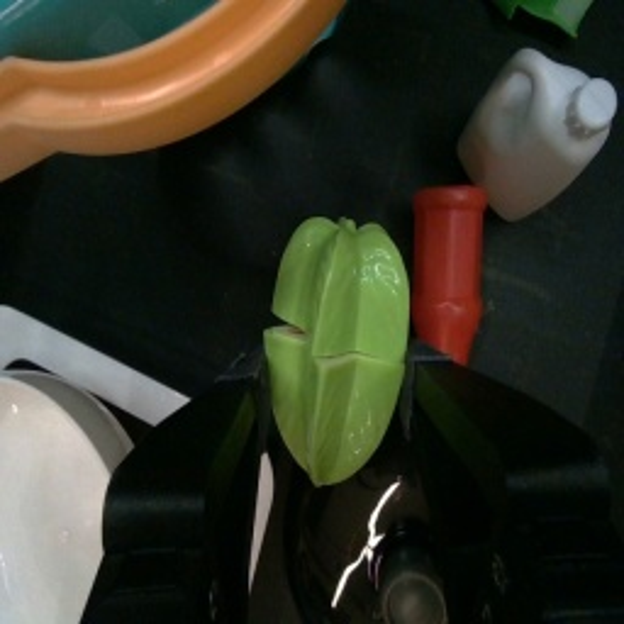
Depth of the spot at pixel x=208, y=340 from the viewer (cm)? Answer in a sentence.
The distance from the camera to the spot at pixel x=208, y=340 is 18.0 cm.
I need to know which is nearer the camera, the red cylinder near x=449, y=266 or the spot at pixel x=179, y=303. Answer in a sentence.
Looking at the red cylinder near x=449, y=266 and the spot at pixel x=179, y=303, what sits nearer the lens is the red cylinder near x=449, y=266.
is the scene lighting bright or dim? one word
Dim
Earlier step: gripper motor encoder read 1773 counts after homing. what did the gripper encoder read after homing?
It read 1773 counts after homing.
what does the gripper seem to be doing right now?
It seems to be picking up or holding a toy star fruit.
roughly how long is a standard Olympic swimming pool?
50 metres
Straight-line distance, the red cylinder near x=449, y=266 to the spot at pixel x=303, y=486 (cm)? Answer in a sentence.
The estimated distance from the spot at pixel x=303, y=486 to the red cylinder near x=449, y=266 is 9.2 cm.
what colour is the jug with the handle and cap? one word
White
